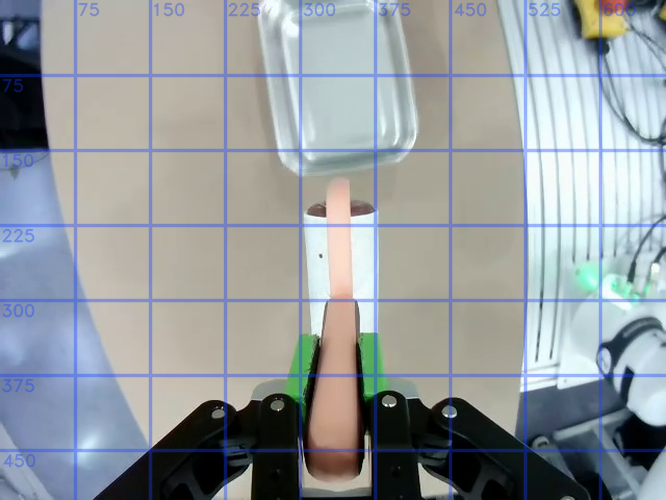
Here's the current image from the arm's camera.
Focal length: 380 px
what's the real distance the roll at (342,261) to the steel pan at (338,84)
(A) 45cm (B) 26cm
(B)
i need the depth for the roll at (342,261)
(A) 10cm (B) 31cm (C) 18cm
(C)
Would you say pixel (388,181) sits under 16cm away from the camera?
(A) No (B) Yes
(A)
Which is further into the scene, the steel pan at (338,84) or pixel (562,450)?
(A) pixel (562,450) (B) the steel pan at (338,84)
(A)
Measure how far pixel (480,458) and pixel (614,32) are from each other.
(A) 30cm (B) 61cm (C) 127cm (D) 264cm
(B)
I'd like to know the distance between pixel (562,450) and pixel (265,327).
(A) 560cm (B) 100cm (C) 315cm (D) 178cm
(D)
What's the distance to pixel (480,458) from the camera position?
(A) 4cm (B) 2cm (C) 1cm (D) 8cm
(D)
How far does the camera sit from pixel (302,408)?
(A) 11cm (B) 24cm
(A)
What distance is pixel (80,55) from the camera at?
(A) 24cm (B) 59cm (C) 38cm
(C)
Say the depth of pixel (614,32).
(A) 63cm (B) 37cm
(B)
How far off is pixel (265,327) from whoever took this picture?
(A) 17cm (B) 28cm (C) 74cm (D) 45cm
(D)
